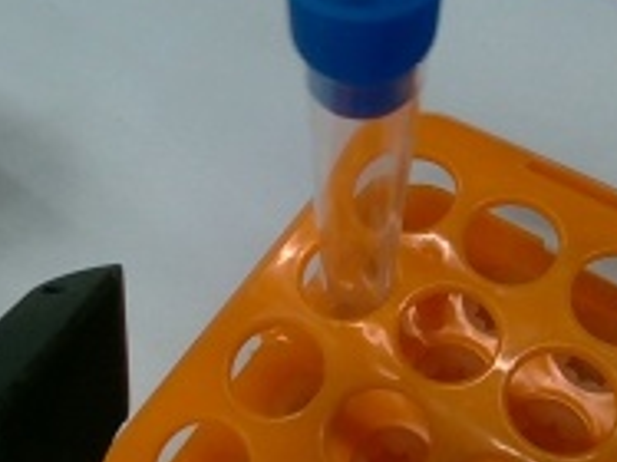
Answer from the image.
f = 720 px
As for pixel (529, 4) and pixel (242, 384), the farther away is pixel (529, 4).
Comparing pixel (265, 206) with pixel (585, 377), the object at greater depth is pixel (265, 206).
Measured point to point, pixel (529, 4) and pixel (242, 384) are 16.2 cm apart.
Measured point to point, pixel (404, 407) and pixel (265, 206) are 9.6 cm apart.
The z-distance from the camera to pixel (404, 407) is 12.5 cm.
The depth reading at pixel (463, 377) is 13.0 cm.
